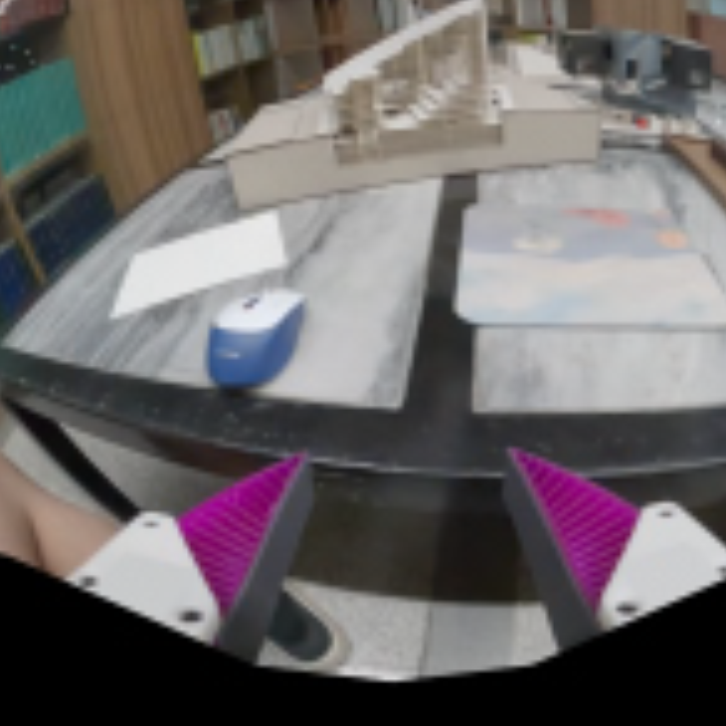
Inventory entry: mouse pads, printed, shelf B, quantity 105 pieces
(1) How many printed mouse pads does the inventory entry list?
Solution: The entry lists 105 pieces.
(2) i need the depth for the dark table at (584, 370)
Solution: In this image, the depth of the dark table at (584, 370) is roughly 28.0 cm.
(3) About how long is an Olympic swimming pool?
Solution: An Olympic swimming pool is 50 metres long.
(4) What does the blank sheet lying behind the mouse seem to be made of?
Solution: Paper or thin card
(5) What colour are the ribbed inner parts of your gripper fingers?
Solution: Bright magenta
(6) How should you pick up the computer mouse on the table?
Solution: Close your fingers gently on its two sides and lift it straight up, without pressing its buttons.
